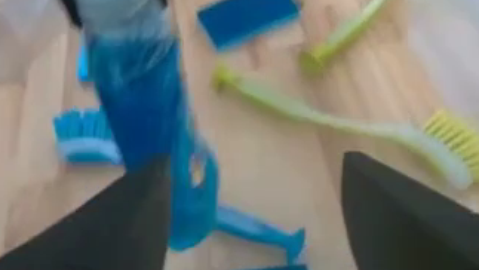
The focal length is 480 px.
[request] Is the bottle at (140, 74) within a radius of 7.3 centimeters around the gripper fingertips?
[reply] No
